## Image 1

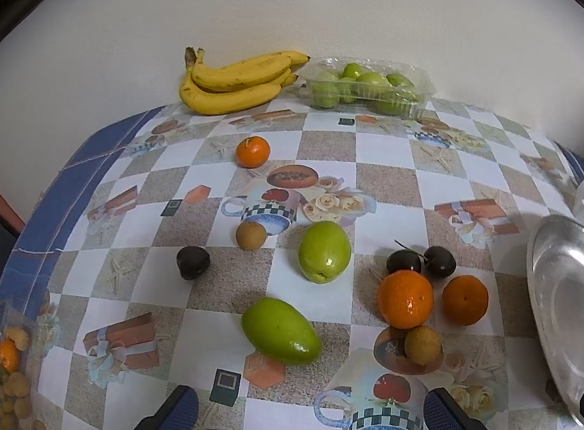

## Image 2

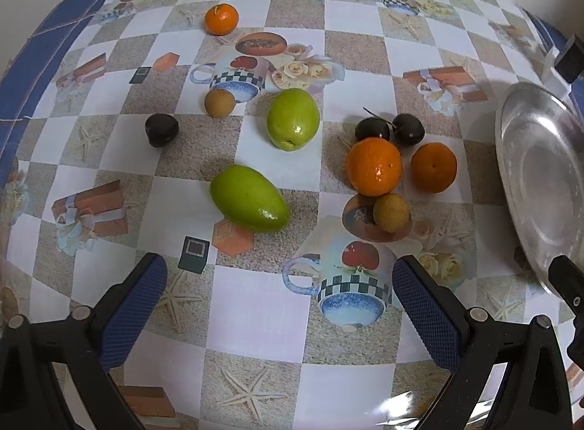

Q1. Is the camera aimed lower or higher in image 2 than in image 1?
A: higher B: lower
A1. B

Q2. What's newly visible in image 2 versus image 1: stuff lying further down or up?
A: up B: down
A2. B

